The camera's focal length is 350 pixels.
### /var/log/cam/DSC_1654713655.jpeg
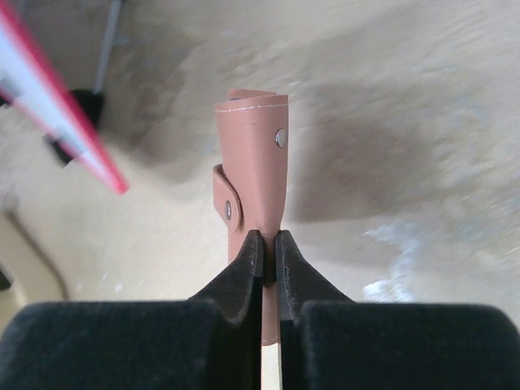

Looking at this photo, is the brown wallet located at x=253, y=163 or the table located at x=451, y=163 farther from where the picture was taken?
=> The table is farther.
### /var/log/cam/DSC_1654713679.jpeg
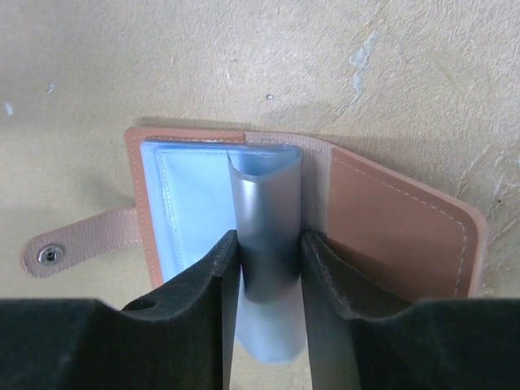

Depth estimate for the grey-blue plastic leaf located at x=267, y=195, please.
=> Around 122 millimeters.
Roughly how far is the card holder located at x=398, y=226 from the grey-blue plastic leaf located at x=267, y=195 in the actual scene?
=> Just about 45 millimeters.
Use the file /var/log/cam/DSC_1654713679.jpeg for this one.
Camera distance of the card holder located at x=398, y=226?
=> Somewhere near 114 millimeters.
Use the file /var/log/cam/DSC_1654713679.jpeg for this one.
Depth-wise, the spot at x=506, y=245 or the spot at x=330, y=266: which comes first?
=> Should be the spot at x=330, y=266.
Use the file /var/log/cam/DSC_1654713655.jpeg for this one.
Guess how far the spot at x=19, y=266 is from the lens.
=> 397 millimeters or so.
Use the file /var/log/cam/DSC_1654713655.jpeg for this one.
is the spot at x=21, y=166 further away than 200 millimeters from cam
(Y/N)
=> Y
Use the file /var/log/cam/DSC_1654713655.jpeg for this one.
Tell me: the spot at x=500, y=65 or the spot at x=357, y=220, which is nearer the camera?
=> The nearer one is the spot at x=500, y=65.
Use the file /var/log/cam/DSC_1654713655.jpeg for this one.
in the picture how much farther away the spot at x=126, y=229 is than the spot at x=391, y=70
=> by 142 millimeters
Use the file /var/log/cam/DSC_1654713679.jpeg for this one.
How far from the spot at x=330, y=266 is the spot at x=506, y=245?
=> That's roughly 71 millimeters.
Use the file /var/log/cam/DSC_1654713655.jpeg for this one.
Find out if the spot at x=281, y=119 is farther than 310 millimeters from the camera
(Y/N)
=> N
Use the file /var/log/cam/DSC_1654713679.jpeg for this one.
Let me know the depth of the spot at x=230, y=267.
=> Maybe 111 millimeters.
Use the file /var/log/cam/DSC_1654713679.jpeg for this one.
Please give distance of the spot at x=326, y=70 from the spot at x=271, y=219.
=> Just about 57 millimeters.
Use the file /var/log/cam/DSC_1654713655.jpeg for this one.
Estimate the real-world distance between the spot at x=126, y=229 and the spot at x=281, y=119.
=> About 257 millimeters, straight-line.
